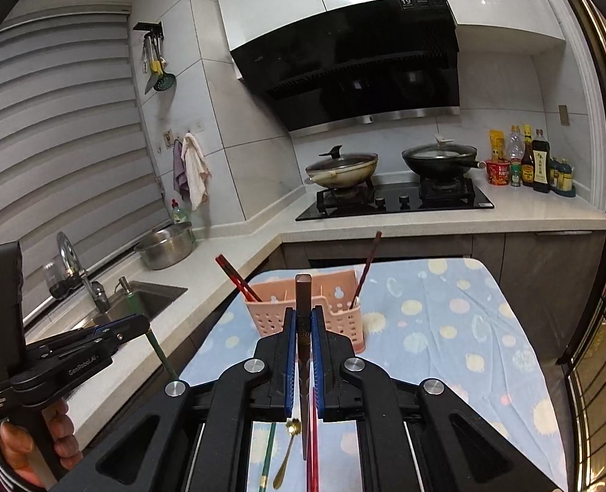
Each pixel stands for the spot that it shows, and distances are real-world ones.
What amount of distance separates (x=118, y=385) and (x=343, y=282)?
0.503 m

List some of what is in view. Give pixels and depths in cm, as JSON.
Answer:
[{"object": "dark brown chopstick", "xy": [303, 301], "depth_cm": 11.3}, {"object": "small gold spoon", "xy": [285, 454], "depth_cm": 27.4}]

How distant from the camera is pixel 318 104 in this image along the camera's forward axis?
1.104 meters

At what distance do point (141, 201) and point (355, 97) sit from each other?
111.1 centimetres

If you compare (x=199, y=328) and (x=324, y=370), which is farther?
(x=199, y=328)

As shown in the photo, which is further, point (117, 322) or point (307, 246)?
point (307, 246)

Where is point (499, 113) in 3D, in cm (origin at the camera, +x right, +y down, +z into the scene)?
(96.7, -66.3, 85.3)

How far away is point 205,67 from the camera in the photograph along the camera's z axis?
762 millimetres

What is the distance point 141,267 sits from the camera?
98.1 centimetres

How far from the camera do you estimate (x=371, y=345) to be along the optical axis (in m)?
0.438

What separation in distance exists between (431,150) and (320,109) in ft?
1.923

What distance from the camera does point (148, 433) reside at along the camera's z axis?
46 mm

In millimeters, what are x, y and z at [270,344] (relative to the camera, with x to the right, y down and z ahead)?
(-12, 37, 91)

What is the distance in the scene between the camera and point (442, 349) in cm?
37.6

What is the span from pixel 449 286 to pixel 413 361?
0.236m

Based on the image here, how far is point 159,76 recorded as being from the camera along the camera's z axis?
755mm

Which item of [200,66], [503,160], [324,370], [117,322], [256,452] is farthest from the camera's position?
[503,160]

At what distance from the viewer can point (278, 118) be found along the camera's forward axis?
4.088ft
